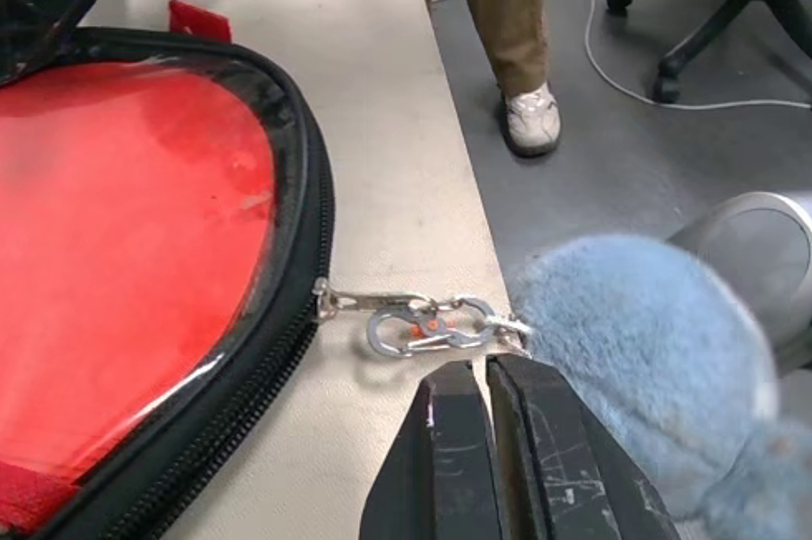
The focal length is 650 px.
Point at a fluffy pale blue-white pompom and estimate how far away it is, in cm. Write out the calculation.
Pixel: (645, 332)
Endpoints: (565, 245), (794, 511)
Apparent span = √((794 − 565)² + (511 − 245)²) = 351 px
True span ≈ 7.4 cm
Distance from the camera = focal length × true span / apparent span = 650 × 7.4 / 351 = 13.7 cm
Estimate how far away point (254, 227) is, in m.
0.16
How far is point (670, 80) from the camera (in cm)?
118.2
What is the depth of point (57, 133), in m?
0.19
